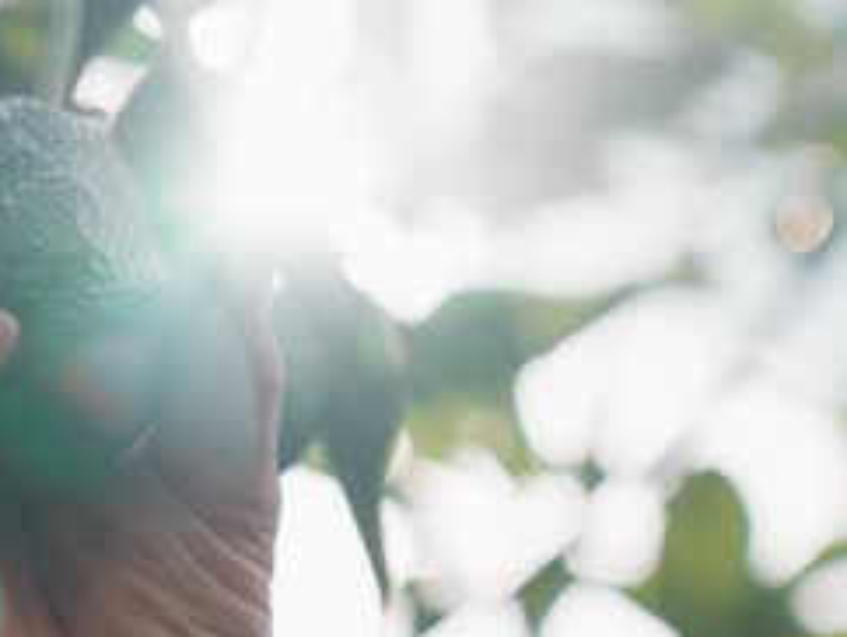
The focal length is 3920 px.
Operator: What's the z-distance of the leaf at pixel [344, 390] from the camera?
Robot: 102.9 centimeters
